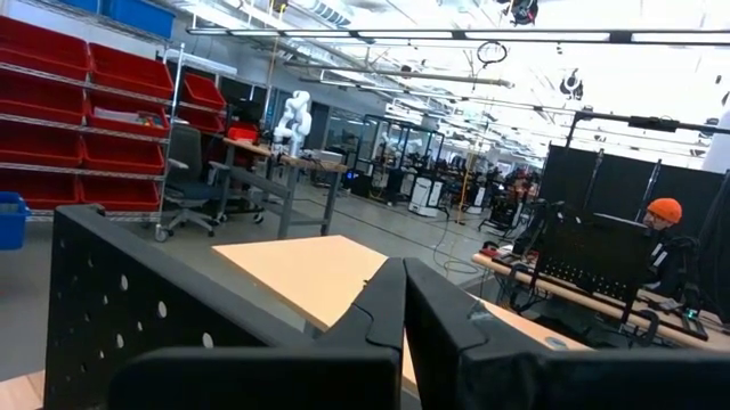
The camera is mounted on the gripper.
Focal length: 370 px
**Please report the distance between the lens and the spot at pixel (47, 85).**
6.7 ft

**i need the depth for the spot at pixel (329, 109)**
14.2 ft

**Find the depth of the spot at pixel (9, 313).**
5.5 ft

